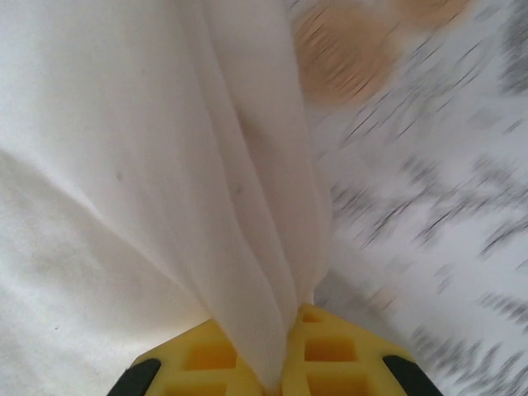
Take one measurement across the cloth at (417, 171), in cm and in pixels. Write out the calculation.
Physical size ~ 12.3 cm
Endpoints: (417, 33), (417, 356)
Apparent size = 356 - 33 = 323 px
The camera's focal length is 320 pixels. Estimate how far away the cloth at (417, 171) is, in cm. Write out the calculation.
Depth = focal length * physical size / apparent size = 320 * 12.3 / 323 = 12.2 cm
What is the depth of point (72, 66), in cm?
10.8
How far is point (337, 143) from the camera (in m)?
0.118
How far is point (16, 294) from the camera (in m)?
0.118
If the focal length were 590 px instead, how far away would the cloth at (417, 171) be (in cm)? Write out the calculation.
Depth = focal length * physical size / apparent size = 590 * 12.3 / 323 = 22.5 cm
